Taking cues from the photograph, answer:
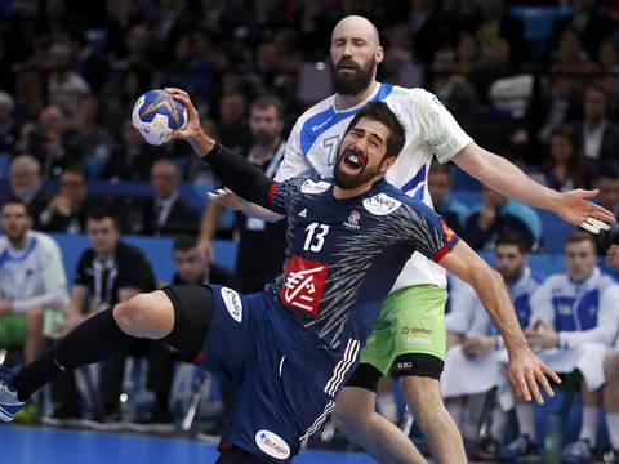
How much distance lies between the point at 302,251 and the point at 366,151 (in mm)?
492

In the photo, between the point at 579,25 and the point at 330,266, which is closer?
the point at 330,266

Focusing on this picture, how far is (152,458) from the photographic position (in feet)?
31.0

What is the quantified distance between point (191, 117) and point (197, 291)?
81 centimetres

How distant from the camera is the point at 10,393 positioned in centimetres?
599

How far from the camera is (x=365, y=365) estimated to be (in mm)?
6753

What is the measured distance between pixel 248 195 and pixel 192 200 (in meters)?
6.62

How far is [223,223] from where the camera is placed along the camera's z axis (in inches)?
494

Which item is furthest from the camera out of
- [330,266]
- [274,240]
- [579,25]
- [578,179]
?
[579,25]

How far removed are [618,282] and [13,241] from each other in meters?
4.82

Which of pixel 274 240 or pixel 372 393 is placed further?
pixel 274 240

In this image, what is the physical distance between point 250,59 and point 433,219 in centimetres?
1042

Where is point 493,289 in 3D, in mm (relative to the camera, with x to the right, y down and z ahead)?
(718, 224, 5605)

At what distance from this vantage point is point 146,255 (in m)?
11.9

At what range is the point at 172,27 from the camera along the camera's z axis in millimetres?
16592

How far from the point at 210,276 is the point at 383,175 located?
4985mm

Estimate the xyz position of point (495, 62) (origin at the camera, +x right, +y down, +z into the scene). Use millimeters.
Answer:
(1828, -1664, 14060)

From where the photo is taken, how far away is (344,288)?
584 centimetres

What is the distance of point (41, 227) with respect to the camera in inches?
498

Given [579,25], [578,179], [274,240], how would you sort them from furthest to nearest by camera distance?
[579,25] > [578,179] > [274,240]

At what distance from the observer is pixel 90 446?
9908 mm

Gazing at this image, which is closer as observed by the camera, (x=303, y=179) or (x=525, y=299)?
(x=303, y=179)

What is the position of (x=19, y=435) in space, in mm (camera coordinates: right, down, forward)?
(-2073, 1455, 10352)
